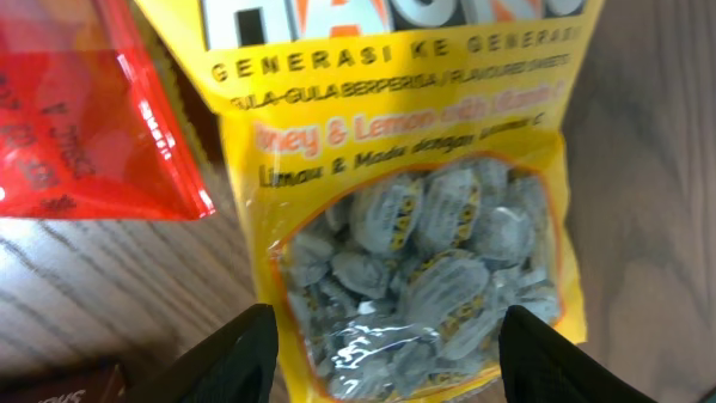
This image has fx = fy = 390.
How far are the gripper fingertips from the red snack bag at pixel (97, 159) in cm?
about 7.0 cm

How far left/right, up/down and in/out from the fingertips is the yellow plastic snack pouch at pixel (384, 79) in cm?
right by 0.1 cm; up by 5.7 cm; forward by 1.2 cm

